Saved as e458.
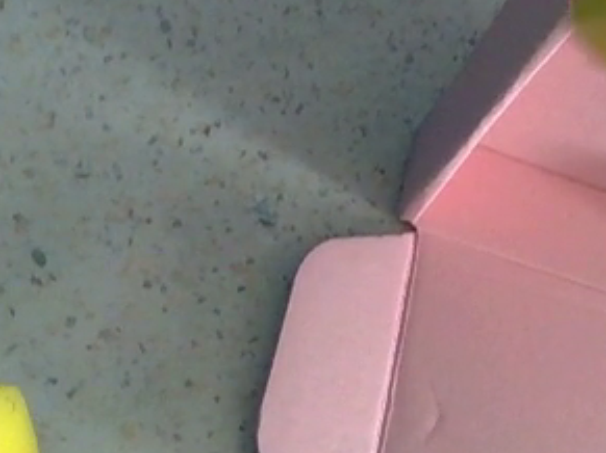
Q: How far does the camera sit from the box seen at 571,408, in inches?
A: Approximately 10.1 inches.
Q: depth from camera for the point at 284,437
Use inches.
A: Approximately 9.1 inches.
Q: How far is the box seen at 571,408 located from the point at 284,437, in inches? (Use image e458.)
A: Approximately 3.7 inches.
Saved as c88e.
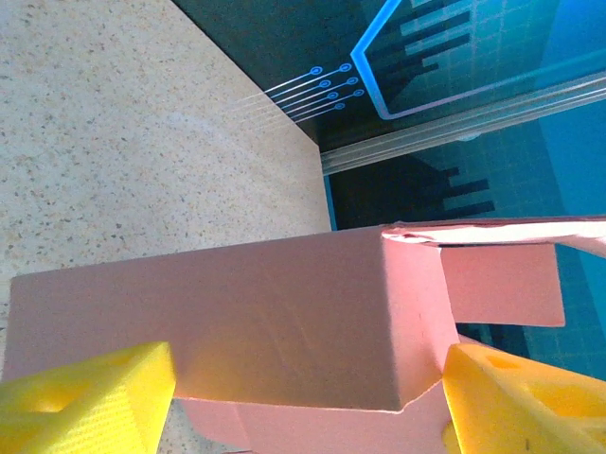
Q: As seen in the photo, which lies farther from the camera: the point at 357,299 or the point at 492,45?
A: The point at 492,45.
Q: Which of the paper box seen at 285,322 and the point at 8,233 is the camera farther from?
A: The point at 8,233.
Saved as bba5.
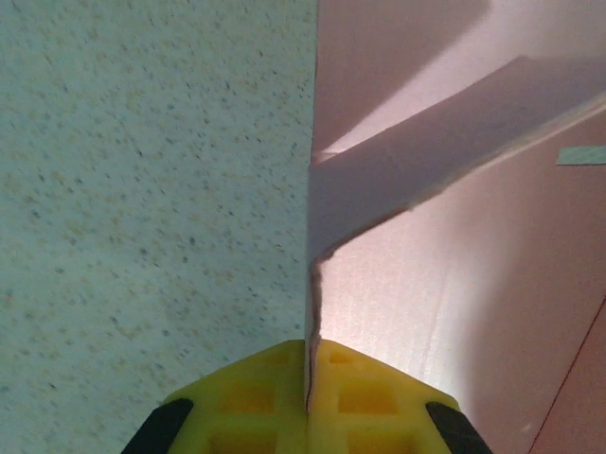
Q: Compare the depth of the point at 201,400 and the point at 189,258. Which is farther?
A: The point at 189,258.
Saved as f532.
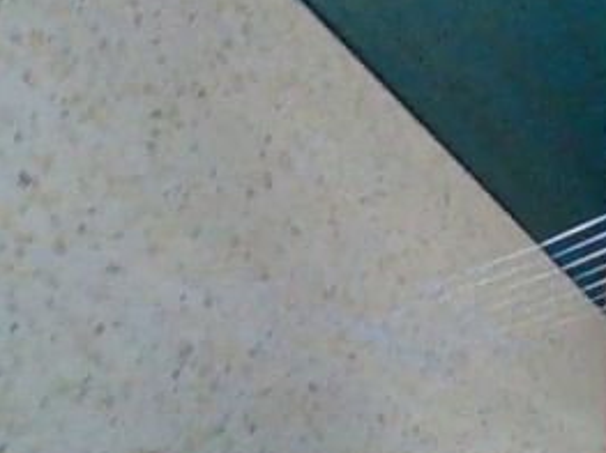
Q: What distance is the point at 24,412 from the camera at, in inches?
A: Approximately 7.5 inches.
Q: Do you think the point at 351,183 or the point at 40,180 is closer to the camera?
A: The point at 40,180.
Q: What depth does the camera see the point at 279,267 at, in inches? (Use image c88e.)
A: Approximately 3.5 inches.
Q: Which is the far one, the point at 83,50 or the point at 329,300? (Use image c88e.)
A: The point at 83,50.
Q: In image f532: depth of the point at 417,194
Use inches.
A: Approximately 16.5 inches.
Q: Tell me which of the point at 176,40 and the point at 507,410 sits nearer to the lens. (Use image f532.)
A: The point at 176,40.
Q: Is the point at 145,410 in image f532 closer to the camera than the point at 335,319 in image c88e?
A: No.
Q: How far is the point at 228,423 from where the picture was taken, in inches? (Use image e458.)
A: Approximately 9.0 inches.
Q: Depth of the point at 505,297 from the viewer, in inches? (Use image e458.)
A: Approximately 10.4 inches.
